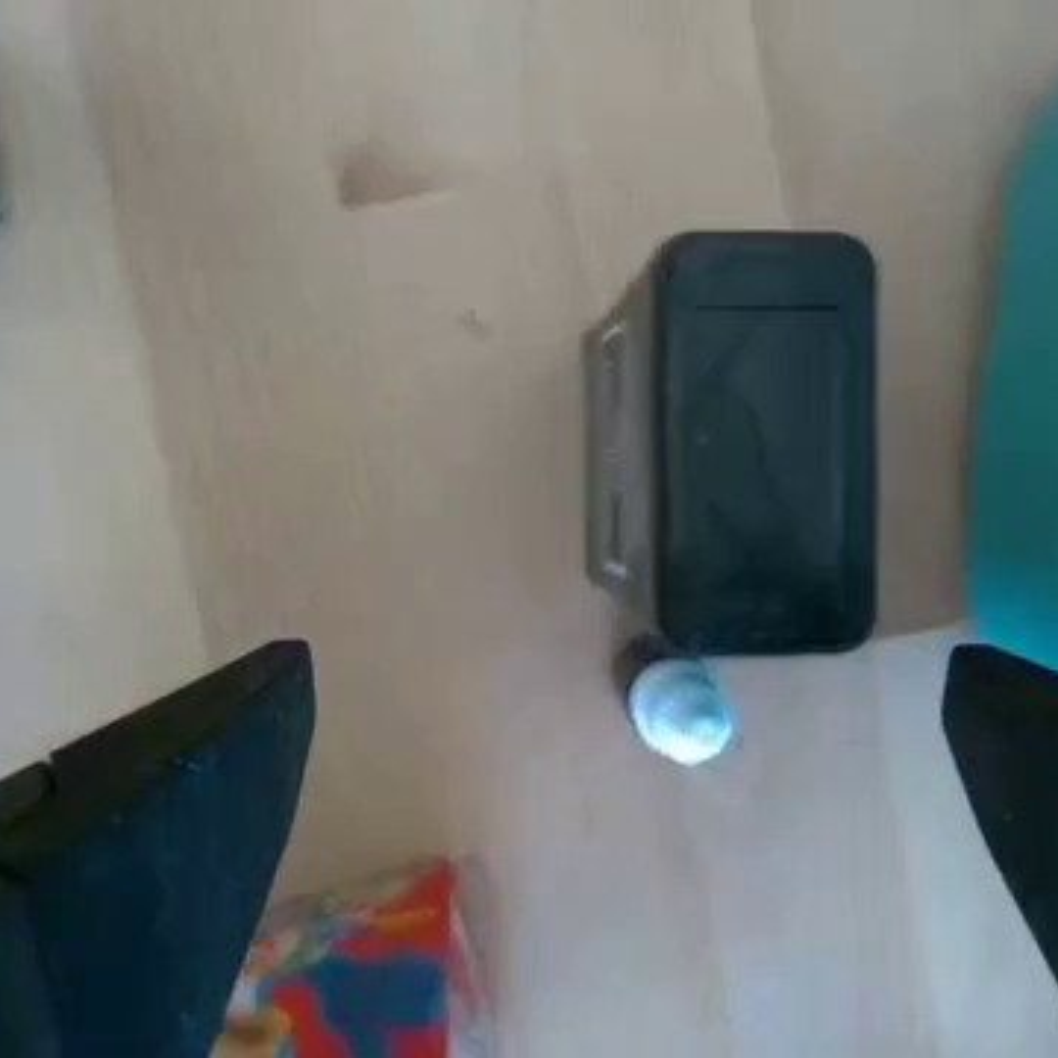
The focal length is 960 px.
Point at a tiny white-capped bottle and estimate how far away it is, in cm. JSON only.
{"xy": [680, 712], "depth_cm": 17.4}
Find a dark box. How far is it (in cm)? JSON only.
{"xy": [733, 480], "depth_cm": 12.5}
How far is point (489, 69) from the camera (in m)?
0.201
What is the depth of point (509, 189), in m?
0.202
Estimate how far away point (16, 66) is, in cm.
19.3
